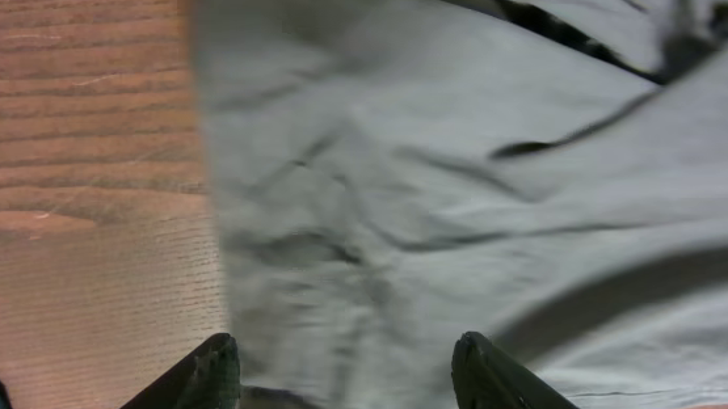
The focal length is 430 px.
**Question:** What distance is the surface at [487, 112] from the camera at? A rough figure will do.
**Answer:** About 22 centimeters.

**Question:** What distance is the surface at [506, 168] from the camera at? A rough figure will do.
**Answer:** About 23 centimeters.

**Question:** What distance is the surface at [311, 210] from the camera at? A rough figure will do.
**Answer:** About 22 centimeters.

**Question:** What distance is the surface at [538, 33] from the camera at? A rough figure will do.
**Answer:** About 22 centimeters.

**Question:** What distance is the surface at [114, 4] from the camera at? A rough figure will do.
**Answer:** About 19 centimeters.

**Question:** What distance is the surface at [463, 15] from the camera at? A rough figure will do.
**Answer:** About 21 centimeters.

